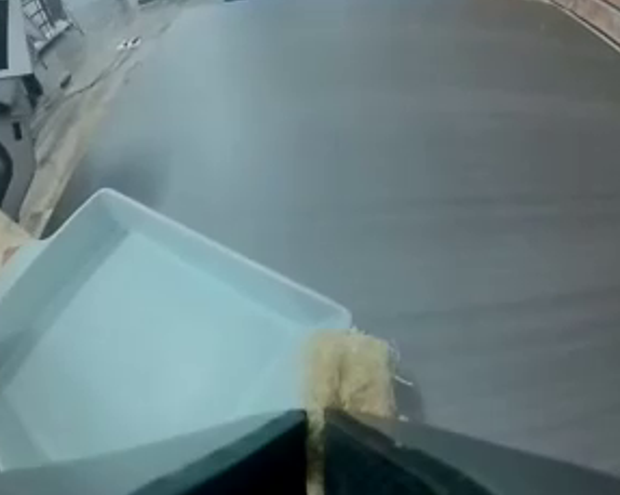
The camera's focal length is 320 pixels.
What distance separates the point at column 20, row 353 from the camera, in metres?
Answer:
0.181
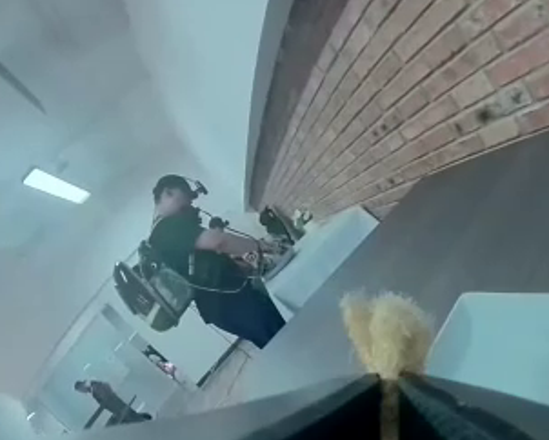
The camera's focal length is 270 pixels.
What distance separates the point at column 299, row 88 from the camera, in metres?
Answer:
1.085
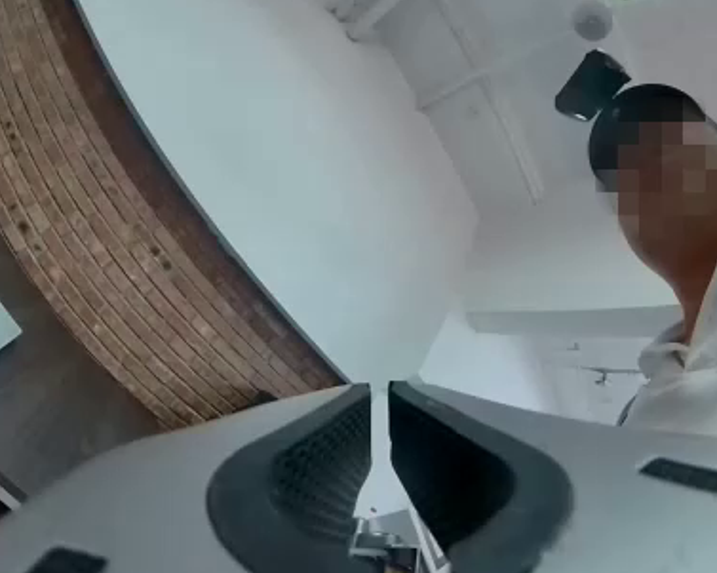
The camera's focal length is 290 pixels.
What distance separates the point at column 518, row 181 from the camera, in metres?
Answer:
1.844
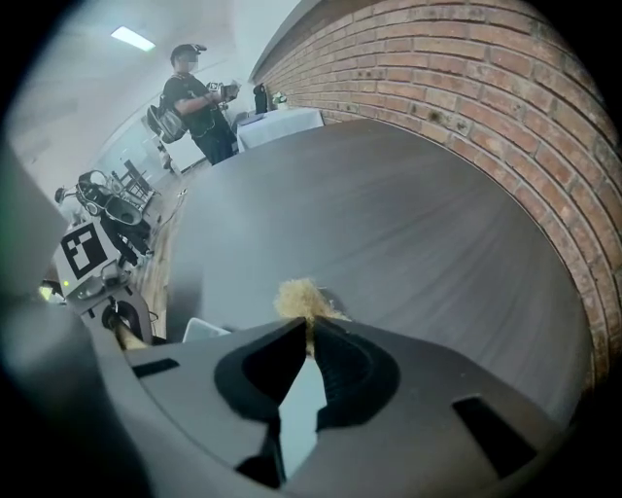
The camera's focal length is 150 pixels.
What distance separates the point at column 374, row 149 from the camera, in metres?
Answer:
0.338
